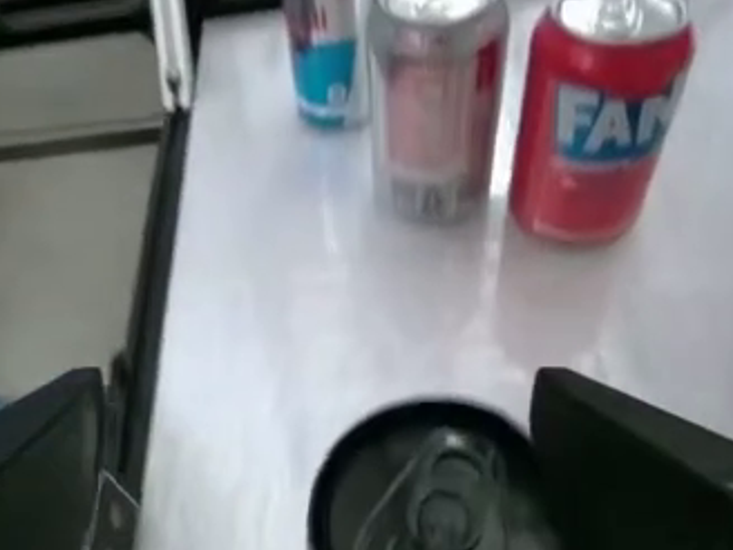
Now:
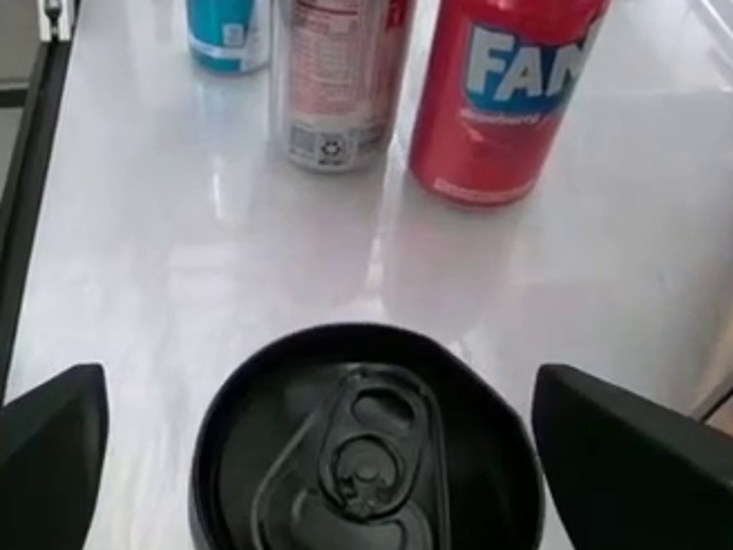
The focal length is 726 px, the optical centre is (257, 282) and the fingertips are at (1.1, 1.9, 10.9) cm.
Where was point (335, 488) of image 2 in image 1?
[419, 534]
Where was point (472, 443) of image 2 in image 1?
[528, 494]
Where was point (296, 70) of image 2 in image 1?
[393, 131]
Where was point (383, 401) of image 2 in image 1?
[458, 462]
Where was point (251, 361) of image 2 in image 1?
[356, 426]
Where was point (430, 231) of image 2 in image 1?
[533, 269]
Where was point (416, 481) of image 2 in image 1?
[483, 529]
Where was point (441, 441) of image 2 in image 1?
[504, 494]
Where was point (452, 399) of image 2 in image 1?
[515, 457]
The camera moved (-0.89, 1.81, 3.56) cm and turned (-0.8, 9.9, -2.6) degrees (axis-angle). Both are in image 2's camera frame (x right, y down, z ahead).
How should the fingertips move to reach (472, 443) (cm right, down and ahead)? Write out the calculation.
In image 1: (528, 494)
Lens distortion: small
With the camera's turn undone = (528, 494) rotated by (0.8, -9.9, 2.6) degrees = (383, 482)
Shift in x = 383 − 472 = -89 px
Pixels from centre = 383 − 257 = 126 px
Depth = (focal length × move right − pixels from centre × move ahead) ÷ shift = (726 × (-0.89) − 126 × 3.56) ÷ (-89) = (-646.14 − 448.56) ÷ (-89) = -1094.7 ÷ (-89) = 12.3 cm
Right of the camera = (x − centre x) × depth ÷ focal length = (472 − 257) × 12.3 ÷ 726 = 3.6 cm
Down from the camera = (y − centre y) × depth ÷ focal length = (443 − 282) × 12.3 ÷ 726 = 2.7 cm
From the fingertips = (right, down, depth) − fingertips = (3.6, 2.7, 12.3) − (1.1, 1.9, 10.9) = (2.5, 0.8, 1.4) cm
Would closing now pinch that exact spot? maybe
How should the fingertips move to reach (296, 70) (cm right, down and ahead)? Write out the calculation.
In image 1: (393, 131)
Lens distortion: small
With the camera's turn undone = (393, 131) rotated by (0.8, -9.9, 2.6) degrees = (273, 127)
Shift in y = 127 − 70 = 57 px
Pixels from centre = 127 − 282 = -155 px
Depth = (focal length × move down − pixels from centre × move ahead) ÷ shift = (726 × 1.81 − (-155) × 3.56) ÷ 57 = (1314.06 − (-551.8)) ÷ 57 = 1865.86 ÷ 57 = 32.7 cm
Right of the camera = (x − centre x) × depth ÷ focal length = (296 − 257) × 32.7 ÷ 726 = 1.8 cm
Down from the camera = (y − centre y) × depth ÷ focal length = (70 − 282) × 32.7 ÷ 726 = -9.5 cm
From the fingertips = (right, down, depth) − fingertips = (1.8, -9.5, 32.7) − (1.1, 1.9, 10.9) = (0.7, -11.4, 21.8) cm
Would closing now pinch that exact spot? no
